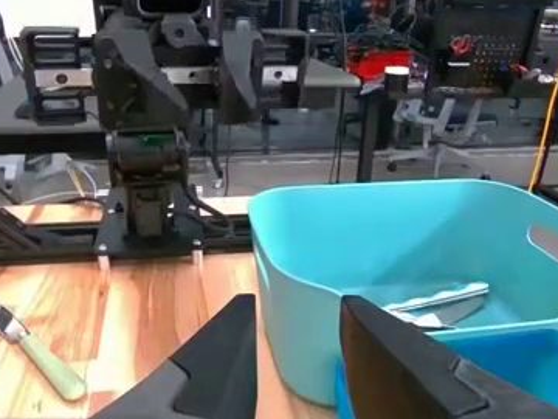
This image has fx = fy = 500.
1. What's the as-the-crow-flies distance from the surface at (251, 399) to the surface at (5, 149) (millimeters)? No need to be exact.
Approximately 963 millimeters
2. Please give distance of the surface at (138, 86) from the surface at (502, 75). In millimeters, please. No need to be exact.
Approximately 2213 millimeters
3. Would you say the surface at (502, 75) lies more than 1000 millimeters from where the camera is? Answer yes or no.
Yes
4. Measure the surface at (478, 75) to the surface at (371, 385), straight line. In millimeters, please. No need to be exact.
Approximately 2304 millimeters
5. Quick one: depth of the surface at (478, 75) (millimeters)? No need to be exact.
Approximately 2157 millimeters
